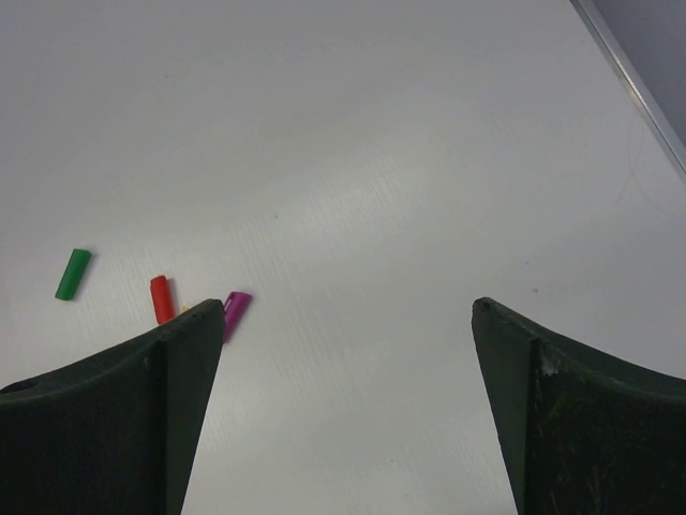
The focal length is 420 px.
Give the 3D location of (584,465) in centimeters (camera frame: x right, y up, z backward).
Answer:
(4.4, -3.8, -7.9)

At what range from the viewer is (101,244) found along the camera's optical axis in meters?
0.336

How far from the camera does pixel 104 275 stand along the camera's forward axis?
13.01 inches

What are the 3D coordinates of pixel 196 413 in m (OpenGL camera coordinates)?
(-0.045, -0.044, -0.123)

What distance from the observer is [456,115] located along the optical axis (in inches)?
13.19

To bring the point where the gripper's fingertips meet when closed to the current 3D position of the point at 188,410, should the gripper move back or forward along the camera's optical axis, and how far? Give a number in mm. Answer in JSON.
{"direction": "back", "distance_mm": 32}

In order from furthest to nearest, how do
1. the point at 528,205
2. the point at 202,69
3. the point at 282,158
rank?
the point at 202,69 → the point at 282,158 → the point at 528,205

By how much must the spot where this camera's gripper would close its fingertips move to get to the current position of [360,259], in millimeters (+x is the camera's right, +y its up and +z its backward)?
(9, 19, -168)

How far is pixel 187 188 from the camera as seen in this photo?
0.340 meters

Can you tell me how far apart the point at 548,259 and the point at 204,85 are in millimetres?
313

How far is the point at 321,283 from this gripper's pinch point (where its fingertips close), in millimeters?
168

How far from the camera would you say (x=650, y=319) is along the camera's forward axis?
29.5 cm

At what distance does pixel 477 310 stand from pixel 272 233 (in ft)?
0.696

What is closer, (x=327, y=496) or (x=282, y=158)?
(x=327, y=496)

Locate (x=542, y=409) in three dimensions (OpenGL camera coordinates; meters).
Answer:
(0.044, -0.033, -0.095)

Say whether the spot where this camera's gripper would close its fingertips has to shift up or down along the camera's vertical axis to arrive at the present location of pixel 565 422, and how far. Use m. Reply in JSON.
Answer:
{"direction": "down", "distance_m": 0.017}

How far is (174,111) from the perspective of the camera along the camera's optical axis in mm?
354

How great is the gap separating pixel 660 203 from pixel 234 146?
332 mm

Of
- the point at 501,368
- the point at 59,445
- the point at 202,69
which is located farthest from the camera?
the point at 202,69

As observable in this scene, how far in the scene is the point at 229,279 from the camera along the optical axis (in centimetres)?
32.2

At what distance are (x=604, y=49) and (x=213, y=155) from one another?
334 millimetres

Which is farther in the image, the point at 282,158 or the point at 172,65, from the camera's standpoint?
the point at 172,65

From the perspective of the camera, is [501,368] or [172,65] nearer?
[501,368]

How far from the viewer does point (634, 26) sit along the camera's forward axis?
1.137ft

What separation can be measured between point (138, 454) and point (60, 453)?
2.7 cm

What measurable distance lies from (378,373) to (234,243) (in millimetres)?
148

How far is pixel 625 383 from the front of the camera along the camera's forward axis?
0.073 meters
